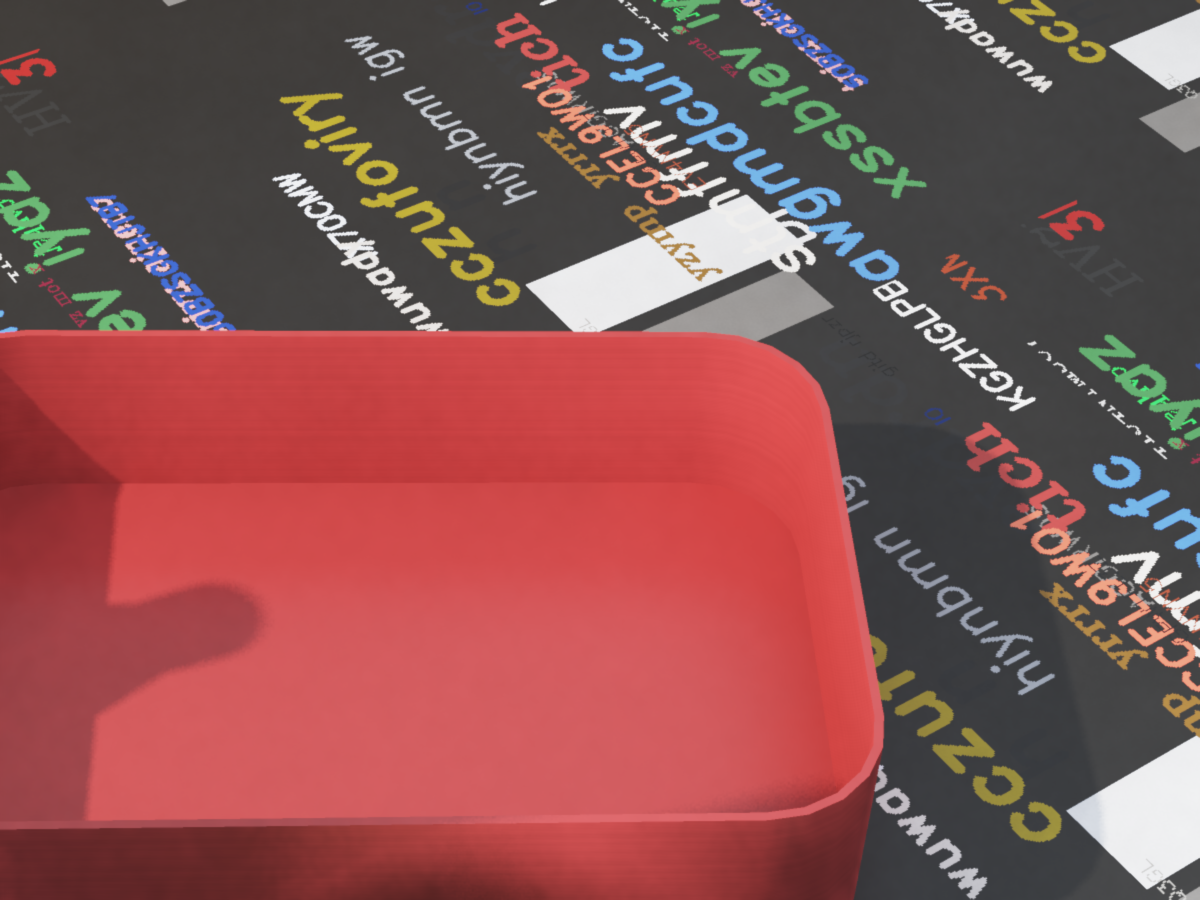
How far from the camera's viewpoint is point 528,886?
30.18 inches

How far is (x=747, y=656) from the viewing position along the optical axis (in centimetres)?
88.7

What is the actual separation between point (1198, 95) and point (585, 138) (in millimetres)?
258

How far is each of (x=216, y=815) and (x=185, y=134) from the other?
346 mm

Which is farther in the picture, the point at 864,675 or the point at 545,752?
the point at 545,752

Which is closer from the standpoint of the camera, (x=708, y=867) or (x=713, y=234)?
(x=708, y=867)

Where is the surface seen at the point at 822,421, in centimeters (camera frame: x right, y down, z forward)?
(7.1, -0.9, 87.4)

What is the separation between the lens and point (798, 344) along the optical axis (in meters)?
1.005

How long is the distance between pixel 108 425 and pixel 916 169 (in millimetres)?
354

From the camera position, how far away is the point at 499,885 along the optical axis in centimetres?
76.6

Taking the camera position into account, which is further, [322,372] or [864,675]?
[322,372]

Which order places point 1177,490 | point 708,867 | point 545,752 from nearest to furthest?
point 708,867, point 545,752, point 1177,490

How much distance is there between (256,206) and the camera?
1.046 metres

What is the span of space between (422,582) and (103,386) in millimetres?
123

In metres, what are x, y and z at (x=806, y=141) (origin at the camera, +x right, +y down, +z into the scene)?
(0.083, -0.123, 1.096)

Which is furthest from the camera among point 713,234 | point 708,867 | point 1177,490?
point 713,234

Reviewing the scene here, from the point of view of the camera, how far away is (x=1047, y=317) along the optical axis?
1.024m

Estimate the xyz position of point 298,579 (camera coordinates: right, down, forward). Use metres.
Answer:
(-0.099, 0.043, 0.901)

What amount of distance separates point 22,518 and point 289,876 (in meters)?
0.212

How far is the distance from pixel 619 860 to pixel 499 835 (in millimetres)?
36

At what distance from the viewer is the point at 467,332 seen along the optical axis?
35.21 inches

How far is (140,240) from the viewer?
40.47 inches

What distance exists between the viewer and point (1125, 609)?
916 millimetres
